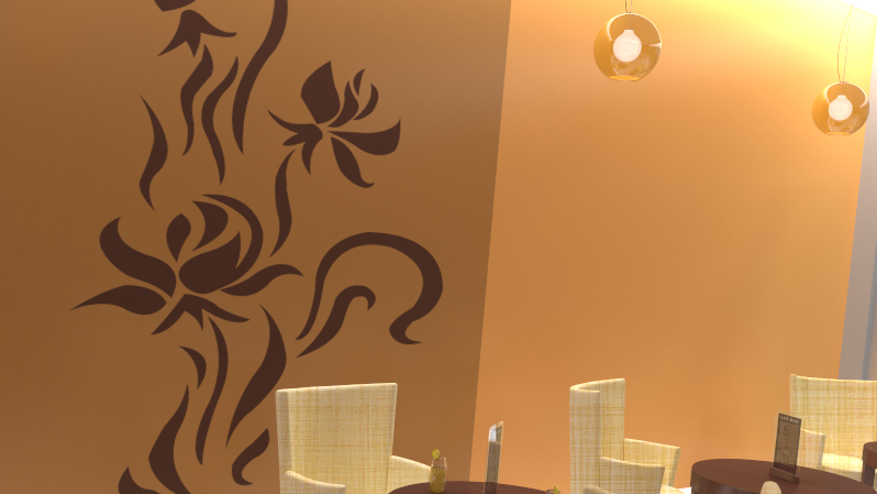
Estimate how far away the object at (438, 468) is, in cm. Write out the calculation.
Opposite edges: (439, 451), (434, 493)
Real size ≈ 17.4 cm
Size in the image = √((439 - 434)² + (493 - 451)²) = 42 px
Focal length ≈ 970 px
Distance = focal length × real size / size in the image = 970 × 17.4 / 42 = 401.9 cm
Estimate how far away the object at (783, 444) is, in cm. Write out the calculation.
Opposite edges: (793, 416), (784, 479)
Real size ≈ 31.6 cm
Size in the image = √((793 - 784)² + (479 - 416)²) = 64 px
Distance = focal length × real size / size in the image = 970 × 31.6 / 64 = 478.9 cm
